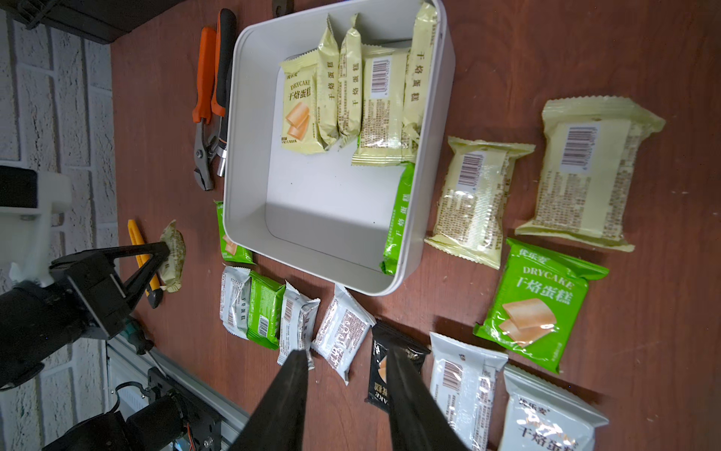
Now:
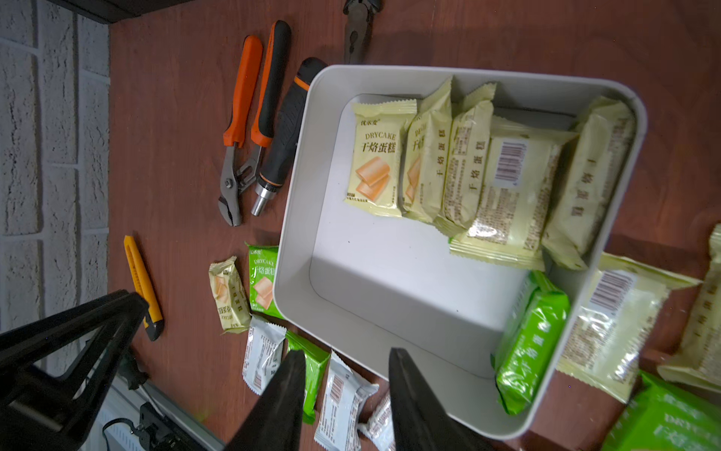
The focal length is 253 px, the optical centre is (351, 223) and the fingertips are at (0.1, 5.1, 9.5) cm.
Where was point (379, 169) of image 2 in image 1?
[302, 112]
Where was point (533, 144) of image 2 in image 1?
[394, 58]
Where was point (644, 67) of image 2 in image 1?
out of view
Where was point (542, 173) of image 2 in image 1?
[402, 80]
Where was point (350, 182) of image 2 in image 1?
[283, 128]
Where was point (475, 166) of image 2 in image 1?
[355, 84]
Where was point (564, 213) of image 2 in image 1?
[407, 101]
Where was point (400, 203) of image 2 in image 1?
[319, 137]
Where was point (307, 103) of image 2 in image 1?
[234, 61]
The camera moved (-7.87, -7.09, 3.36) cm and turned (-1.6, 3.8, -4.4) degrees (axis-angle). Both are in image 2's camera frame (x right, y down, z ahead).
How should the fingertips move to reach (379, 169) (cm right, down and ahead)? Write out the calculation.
Match in image 1: (302, 112)
Lens distortion: small
Without the rotation = (302, 112) rotated by (1.6, -3.8, 4.4) degrees = (293, 98)
Shift in x = 293 - 379 = -86 px
Pixels from centre = 293 - 351 = -58 px
Depth = (focal length · move right - pixels from centre · move ahead) / shift = (253 · (-7.87) - (-58) · 3.36) / (-86) = (-1991.11 - (-194.88)) / (-86) = -1796.23 / (-86) = 20.9 cm
Right of the camera ≈ 2.4 cm
Down from the camera ≈ -4.1 cm
From the fingertips = (right, down, depth) - fingertips = (2.4, -4.1, 20.9) - (0.1, 5.1, 9.5) = (2.3, -9.2, 11.4) cm
Is that point where the fingertips would close? no
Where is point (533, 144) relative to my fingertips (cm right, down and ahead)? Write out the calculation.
Match in image 1: (394, 58)
Lens distortion: small
Without the rotation = (394, 58) rotated by (1.6, -3.8, 4.4) degrees = (390, 53)
Shift in x = 390 - 533 = -143 px
Pixels from centre = 390 - 351 = 39 px
Depth = (focal length · move right - pixels from centre · move ahead) / shift = (253 · (-7.87) - 39 · 3.36) / (-143) = (-1991.11 - 131.04) / (-143) = -2122.15 / (-143) = 14.8 cm
Right of the camera ≈ 10.7 cm
Down from the camera ≈ -4.3 cm
From the fingertips = (right, down, depth) - fingertips = (10.7, -4.3, 14.8) - (0.1, 5.1, 9.5) = (10.6, -9.4, 5.3) cm
Is that point where the fingertips would close? no
